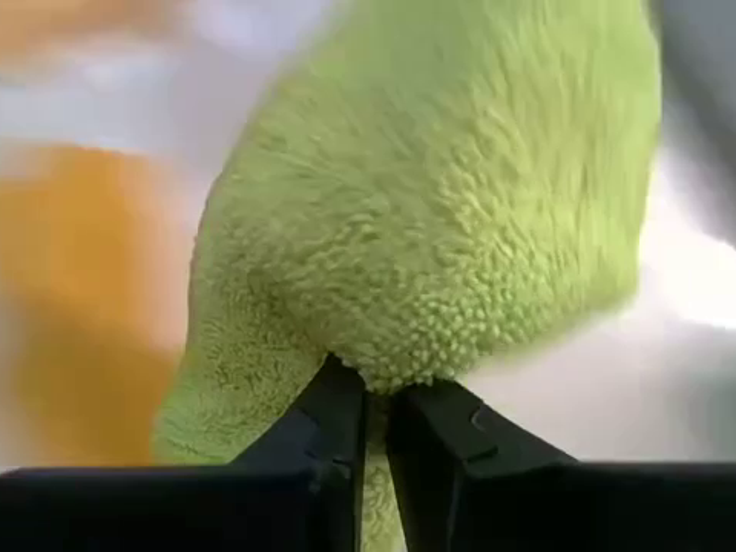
The Euclidean distance from the lime green towel @ (445, 230) to the spot at pixel (657, 313) measures 408 mm.
The distance between the lens and the lime green towel @ (445, 230) is 93 mm.
In the comparison between the spot at pixel (338, 410) and the spot at pixel (727, 118), the closer to the camera is the spot at pixel (338, 410).
The spot at pixel (657, 313) has a depth from the camera of 432 mm.
The depth of the spot at pixel (124, 358) is 295 mm.
The direct distance between the spot at pixel (138, 187) and the spot at pixel (124, 358) works out to 123 mm.
